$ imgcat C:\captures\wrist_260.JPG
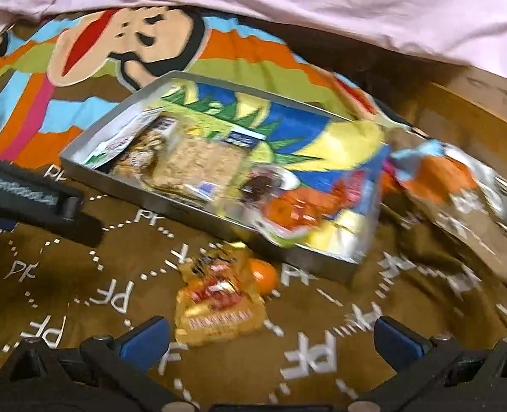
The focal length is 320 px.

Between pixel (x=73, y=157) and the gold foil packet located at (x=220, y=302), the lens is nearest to the gold foil packet located at (x=220, y=302).
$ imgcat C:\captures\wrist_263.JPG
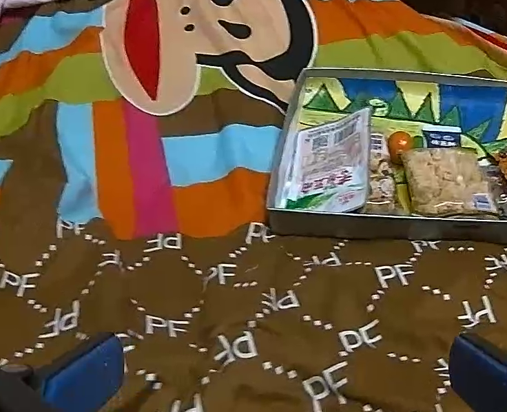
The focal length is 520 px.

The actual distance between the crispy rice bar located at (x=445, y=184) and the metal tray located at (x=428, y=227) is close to 4.8 centimetres.
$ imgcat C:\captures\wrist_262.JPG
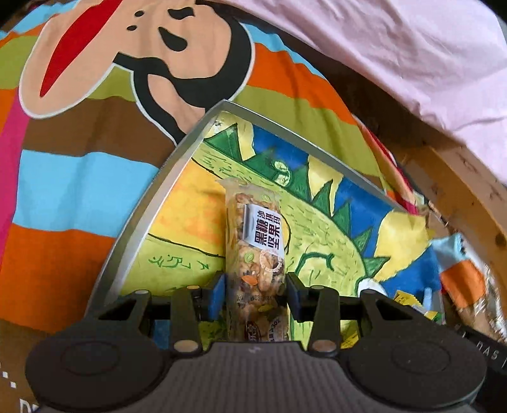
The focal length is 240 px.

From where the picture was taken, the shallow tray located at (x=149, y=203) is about 15.8 centimetres away.
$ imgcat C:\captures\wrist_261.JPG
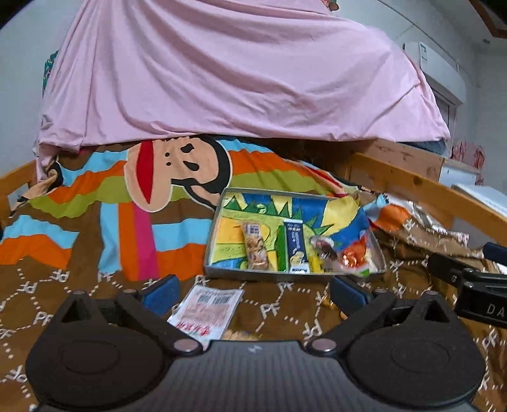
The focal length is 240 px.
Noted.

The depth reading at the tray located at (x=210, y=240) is 45.9 centimetres.
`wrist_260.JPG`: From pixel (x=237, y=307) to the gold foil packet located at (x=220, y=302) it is 1.4 centimetres.
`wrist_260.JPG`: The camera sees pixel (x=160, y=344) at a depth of 11.1 centimetres.
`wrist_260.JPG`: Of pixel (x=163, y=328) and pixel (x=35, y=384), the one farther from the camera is pixel (x=163, y=328).
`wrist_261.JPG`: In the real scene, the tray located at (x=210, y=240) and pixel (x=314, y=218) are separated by 26.6 centimetres, point to point.
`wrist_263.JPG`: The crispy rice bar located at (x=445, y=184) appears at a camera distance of 45.7 centimetres.
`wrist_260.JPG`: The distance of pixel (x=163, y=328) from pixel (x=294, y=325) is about 11.0 centimetres.
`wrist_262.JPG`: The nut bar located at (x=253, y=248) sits 14.8 centimetres from the camera.
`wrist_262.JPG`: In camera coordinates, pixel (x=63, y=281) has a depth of 11.4 centimetres.
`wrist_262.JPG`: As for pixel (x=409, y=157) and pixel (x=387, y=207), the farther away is pixel (x=409, y=157).
